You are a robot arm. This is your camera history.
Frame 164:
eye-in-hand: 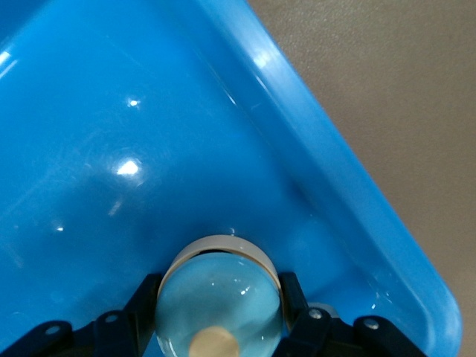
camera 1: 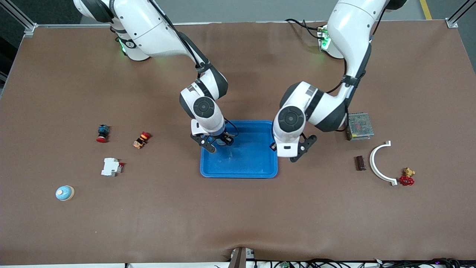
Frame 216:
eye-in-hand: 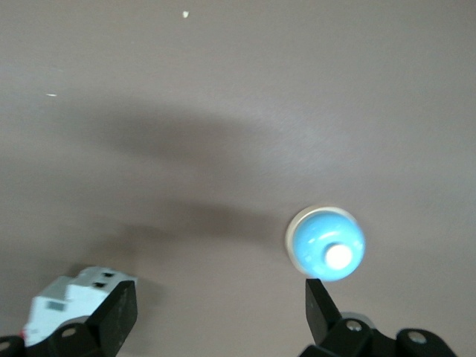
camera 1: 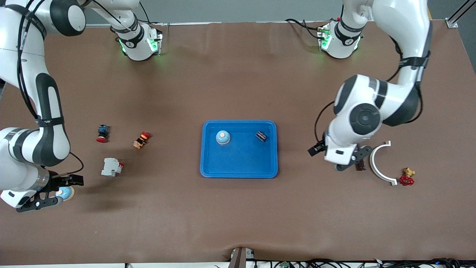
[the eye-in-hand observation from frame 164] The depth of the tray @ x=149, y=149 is 6 inches.
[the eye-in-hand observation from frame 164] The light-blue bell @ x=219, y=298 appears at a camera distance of 5 inches.
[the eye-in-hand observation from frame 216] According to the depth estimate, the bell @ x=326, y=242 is 9 inches from the camera.
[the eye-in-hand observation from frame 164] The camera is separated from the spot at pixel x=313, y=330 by 4 inches.
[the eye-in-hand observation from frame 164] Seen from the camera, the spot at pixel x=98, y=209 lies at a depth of 6 inches.
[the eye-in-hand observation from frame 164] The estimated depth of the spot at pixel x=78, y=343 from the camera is 4 inches.
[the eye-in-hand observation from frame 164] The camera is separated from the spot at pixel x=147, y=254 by 6 inches.
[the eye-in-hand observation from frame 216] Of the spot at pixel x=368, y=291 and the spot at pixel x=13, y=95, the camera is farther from the spot at pixel x=368, y=291.
